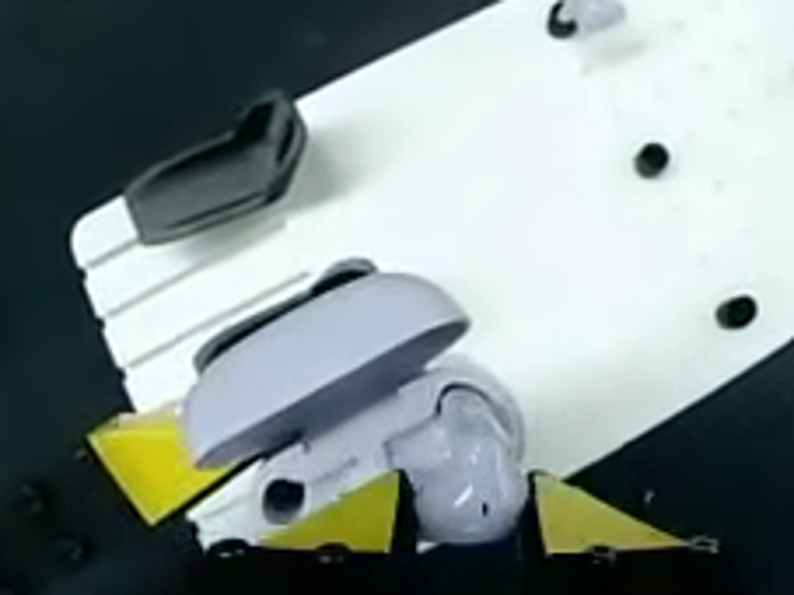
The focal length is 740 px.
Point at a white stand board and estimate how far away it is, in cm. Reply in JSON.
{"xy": [473, 159], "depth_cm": 25.5}
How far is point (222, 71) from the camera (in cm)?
27.2
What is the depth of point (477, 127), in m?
0.26
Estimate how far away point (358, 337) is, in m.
0.10
